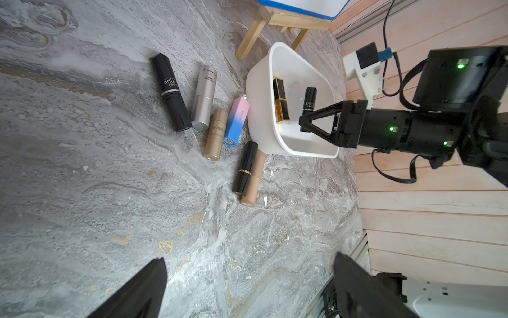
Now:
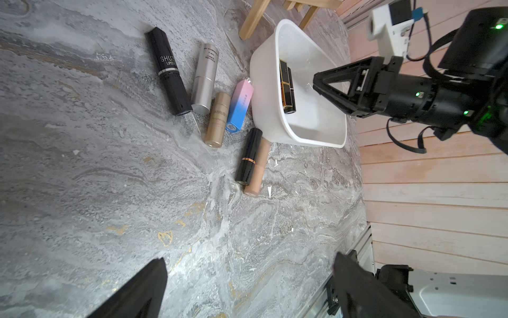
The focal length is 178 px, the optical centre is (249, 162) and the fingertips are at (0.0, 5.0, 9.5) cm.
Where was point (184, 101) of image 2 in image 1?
[185, 119]
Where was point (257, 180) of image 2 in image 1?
[253, 190]
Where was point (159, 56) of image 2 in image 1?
[162, 79]
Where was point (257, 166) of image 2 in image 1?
[253, 177]
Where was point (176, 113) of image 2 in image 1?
[177, 130]
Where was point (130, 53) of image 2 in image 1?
[136, 76]
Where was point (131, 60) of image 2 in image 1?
[137, 82]
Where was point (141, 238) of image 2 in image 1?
[143, 247]
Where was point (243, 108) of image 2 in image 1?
[239, 123]
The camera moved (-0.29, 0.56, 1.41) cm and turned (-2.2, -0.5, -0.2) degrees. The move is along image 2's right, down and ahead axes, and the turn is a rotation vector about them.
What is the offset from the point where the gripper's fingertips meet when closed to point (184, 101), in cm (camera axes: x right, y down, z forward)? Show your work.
In image 1: (185, 119)
Lens distortion: small, but non-square pixels can throw off triangulation
Estimated depth: about 18.4 cm
Right of the camera: about -6.7 cm
Down from the camera: about -5.9 cm
Offset = (right, down, depth) - fingertips = (-6.7, -5.9, 18.4) - (0.0, 5.0, 9.5) = (-6.7, -10.9, 8.9) cm
Would closing now pinch that exact spot? no
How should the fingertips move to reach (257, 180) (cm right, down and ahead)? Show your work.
In image 1: (253, 190)
Lens distortion: small
Corrected for the turn = (253, 190) rotated by (2.2, 0.5, 0.2) degrees = (254, 183)
Shift in x = 254 - 257 = -3 px, too small to triangulate
Estimated depth: about 24.5 cm
Right of the camera: about 1.0 cm
Down from the camera: about 2.3 cm
Offset = (right, down, depth) - fingertips = (1.0, 2.3, 24.5) - (0.0, 5.0, 9.5) = (1.0, -2.7, 15.0) cm
Would closing now pinch that exact spot? no
